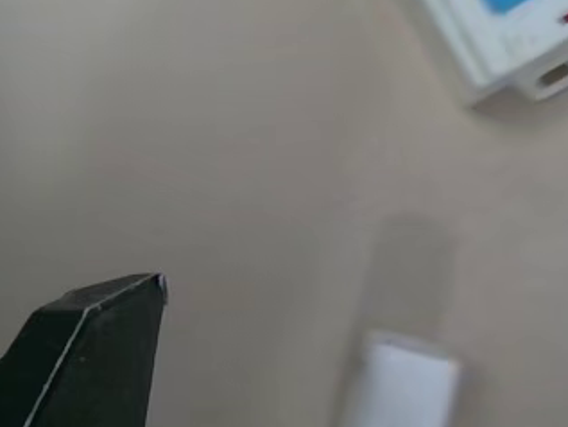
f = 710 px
Which sits in front relative to the camera, the spot at pixel column 142, row 309 or the spot at pixel column 337, row 400?
A. the spot at pixel column 337, row 400 B. the spot at pixel column 142, row 309
Answer: B.
From the camera's point of view, is the spot at pixel column 457, row 221 or the spot at pixel column 97, row 383 farther away?
A. the spot at pixel column 97, row 383 B. the spot at pixel column 457, row 221
Answer: B.
Quick one: depth of the spot at pixel column 559, row 9?
A. 15 inches B. 4 inches C. 7 inches
Answer: C.
Depth of the spot at pixel column 398, row 363 from the viewer?
A. 11 inches B. 7 inches
Answer: B.
What is the direct line distance between the spot at pixel column 97, row 383 and the spot at pixel column 457, row 221?
A. 6 inches B. 11 inches C. 2 inches D. 3 inches
Answer: A.
How far off is the spot at pixel column 434, row 13 from the spot at pixel column 142, row 309?
A. 18 inches B. 10 inches C. 5 inches
Answer: C.
need distance the spot at pixel column 398, row 363 to the spot at pixel column 559, row 9
A. 9 inches B. 6 inches C. 4 inches
Answer: C.
How far away from the viewer does the spot at pixel column 434, row 13 sit?
A. 2 inches B. 4 inches C. 7 inches D. 1 inch
Answer: C.
